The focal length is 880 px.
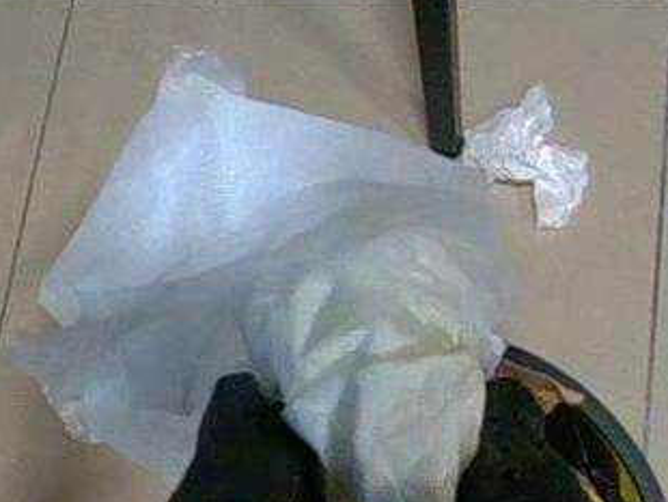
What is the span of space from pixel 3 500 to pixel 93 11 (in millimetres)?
469

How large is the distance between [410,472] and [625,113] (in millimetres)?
700

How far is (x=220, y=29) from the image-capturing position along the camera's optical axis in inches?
32.34

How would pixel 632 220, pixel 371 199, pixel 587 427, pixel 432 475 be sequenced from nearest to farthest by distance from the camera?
pixel 432 475 < pixel 371 199 < pixel 587 427 < pixel 632 220

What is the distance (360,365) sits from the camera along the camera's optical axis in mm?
71

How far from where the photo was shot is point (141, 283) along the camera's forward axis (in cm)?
14.5

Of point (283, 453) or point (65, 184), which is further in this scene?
point (65, 184)

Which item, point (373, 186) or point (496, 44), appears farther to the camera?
point (496, 44)

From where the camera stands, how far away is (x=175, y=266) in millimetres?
141

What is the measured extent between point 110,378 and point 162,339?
10 millimetres

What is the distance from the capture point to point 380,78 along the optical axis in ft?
2.51

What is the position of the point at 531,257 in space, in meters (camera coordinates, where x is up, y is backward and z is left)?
(-0.006, -0.695, -0.155)

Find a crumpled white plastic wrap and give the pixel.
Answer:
(263, 270)

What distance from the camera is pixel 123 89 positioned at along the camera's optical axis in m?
0.82

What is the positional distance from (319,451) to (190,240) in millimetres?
74

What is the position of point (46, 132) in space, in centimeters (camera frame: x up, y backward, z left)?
(11.1, -82.6, 27.3)

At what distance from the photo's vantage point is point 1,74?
2.814ft

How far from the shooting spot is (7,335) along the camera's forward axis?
768mm
